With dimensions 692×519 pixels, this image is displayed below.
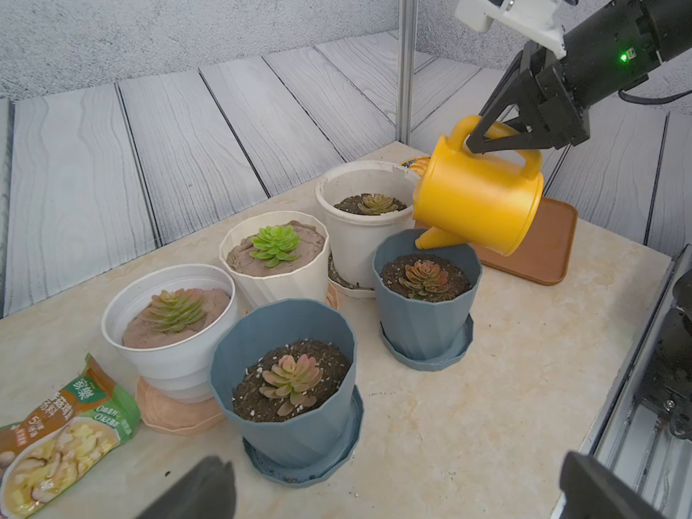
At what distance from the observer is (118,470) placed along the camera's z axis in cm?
40.0

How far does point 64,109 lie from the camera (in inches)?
21.61

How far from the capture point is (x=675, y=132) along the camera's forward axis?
56.7 cm

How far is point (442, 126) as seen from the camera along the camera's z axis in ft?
3.022

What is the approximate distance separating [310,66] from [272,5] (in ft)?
0.411

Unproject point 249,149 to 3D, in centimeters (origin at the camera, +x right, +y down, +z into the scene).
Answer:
(-19.0, -20.7, 74.6)

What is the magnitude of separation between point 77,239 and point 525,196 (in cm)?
66.0

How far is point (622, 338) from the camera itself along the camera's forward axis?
1.564 ft

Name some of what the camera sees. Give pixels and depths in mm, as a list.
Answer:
- pinkish succulent (424,277): 437 mm
- blue pot (427,313): 393 mm
- yellow watering can (476,204): 349 mm

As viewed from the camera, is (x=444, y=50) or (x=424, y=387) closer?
(x=424, y=387)

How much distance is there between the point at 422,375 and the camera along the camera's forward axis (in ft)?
1.488

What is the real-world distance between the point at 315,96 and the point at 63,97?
433mm

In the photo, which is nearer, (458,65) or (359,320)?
(359,320)

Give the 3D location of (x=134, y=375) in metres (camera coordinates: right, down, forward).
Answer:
(-0.265, 0.139, 0.482)

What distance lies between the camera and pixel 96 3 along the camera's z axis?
52.4cm

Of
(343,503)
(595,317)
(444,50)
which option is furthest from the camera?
(444,50)

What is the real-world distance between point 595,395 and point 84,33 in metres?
0.816

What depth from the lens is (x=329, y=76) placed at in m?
0.807
